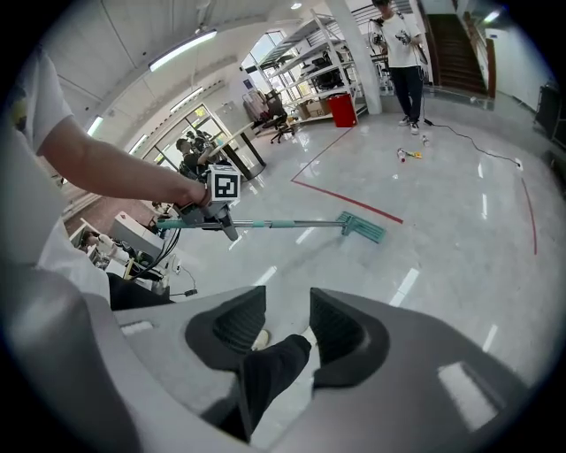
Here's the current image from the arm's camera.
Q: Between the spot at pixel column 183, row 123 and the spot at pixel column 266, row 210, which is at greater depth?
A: spot at pixel column 183, row 123
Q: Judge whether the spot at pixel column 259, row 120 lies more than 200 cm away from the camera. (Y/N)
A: Y
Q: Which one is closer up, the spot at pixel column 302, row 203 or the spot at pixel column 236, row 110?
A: spot at pixel column 302, row 203
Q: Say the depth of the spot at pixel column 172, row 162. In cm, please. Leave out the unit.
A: 384
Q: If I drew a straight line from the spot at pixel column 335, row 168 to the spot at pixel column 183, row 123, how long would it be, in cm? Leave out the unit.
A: 582
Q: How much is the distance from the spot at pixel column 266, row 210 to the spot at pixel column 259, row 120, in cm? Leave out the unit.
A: 497
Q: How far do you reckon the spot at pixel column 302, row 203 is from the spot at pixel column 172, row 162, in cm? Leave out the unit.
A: 559
